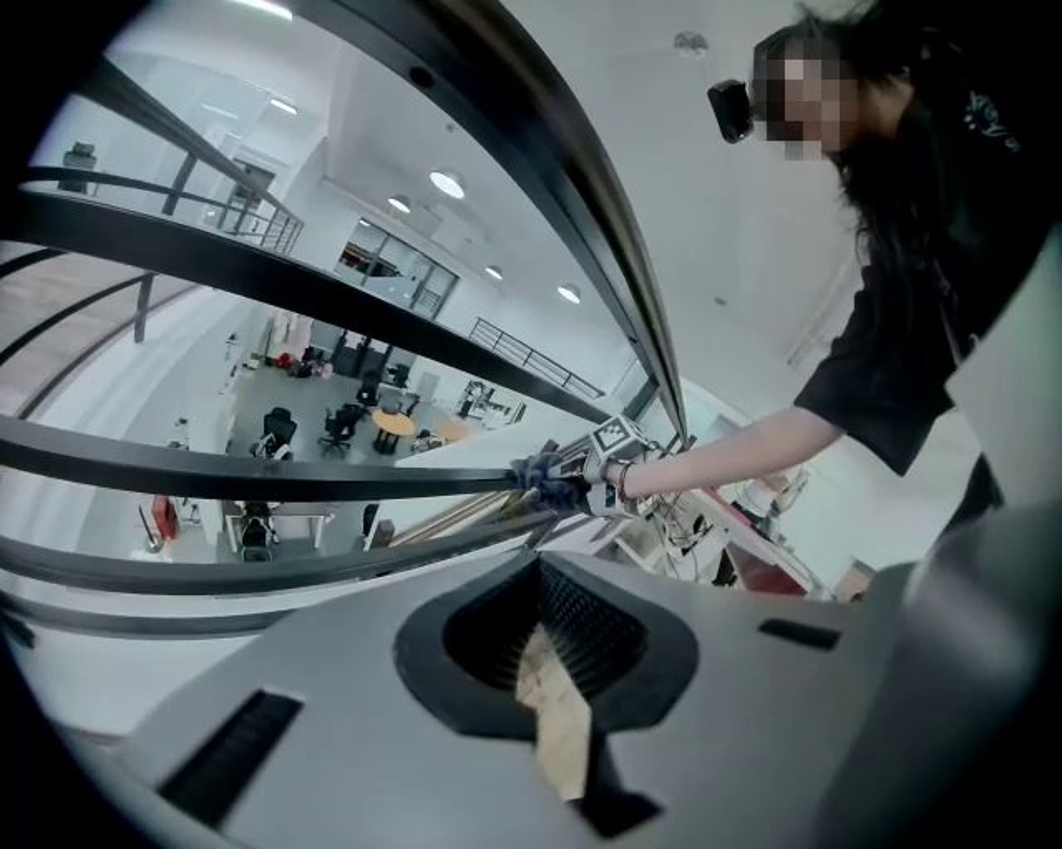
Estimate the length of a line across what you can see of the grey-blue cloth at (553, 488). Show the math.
Physical size ≈ 13.7 cm
Edge pixels: (529, 458), (571, 509)
Apparent size = √((571 − 529)² + (509 − 458)²) = 66 px
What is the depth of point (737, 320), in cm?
305.4
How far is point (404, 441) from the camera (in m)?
5.979
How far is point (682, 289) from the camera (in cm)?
330.7
